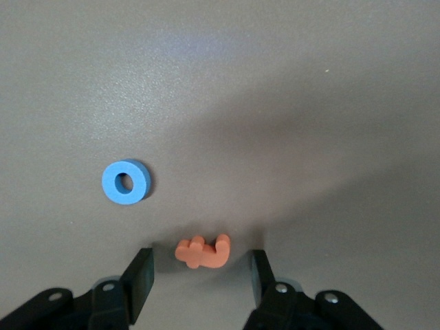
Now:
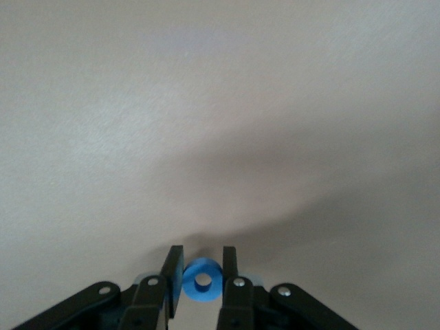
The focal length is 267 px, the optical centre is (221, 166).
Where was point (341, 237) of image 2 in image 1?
[331, 65]
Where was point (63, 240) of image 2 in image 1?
out of view
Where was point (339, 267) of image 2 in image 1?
[331, 109]
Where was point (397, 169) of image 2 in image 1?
out of view
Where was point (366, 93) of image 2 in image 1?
out of view
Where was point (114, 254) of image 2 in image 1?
[45, 117]
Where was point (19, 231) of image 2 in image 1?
out of view
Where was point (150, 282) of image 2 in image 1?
on the gripper
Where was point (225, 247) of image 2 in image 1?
on the gripper
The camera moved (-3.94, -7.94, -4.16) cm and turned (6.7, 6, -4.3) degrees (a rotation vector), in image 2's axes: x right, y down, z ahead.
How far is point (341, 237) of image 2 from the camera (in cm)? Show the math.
In image 1: (331, 65)
Lens distortion: small
With the camera's turn undone = (331, 65) rotated by (-6.7, -6, 4.3) degrees = (302, 109)
Parallax in y = 109 - 237 = -128 px
Pixels from centre = 109 - 166 = -57 px
Depth = (focal length × move down - pixels from centre × move ahead) / parallax = (267 × (-7.94) - (-57) × (-4.16)) / (-128) = (-2119.98 - 237.12) / (-128) = -2357.1 / (-128) = 18.4 cm
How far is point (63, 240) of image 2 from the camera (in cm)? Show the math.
In image 1: out of view, so can't triangulate
Estimated depth ≈ 18.1 cm
